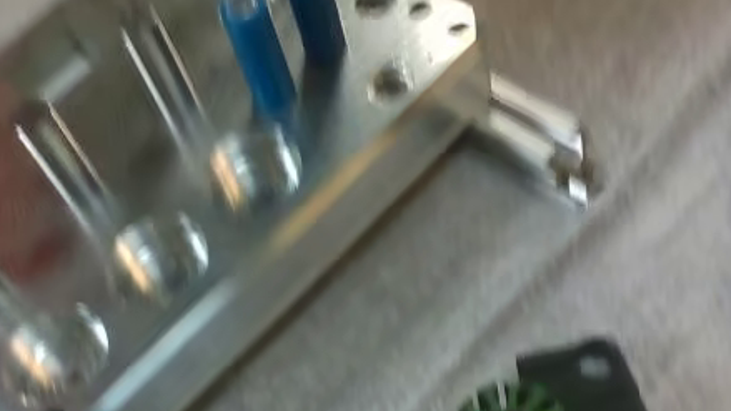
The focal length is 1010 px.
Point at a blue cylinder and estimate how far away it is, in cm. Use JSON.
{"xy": [245, 7], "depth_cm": 37.9}
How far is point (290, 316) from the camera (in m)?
0.435
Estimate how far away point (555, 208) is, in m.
0.434
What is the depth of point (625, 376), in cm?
37.8
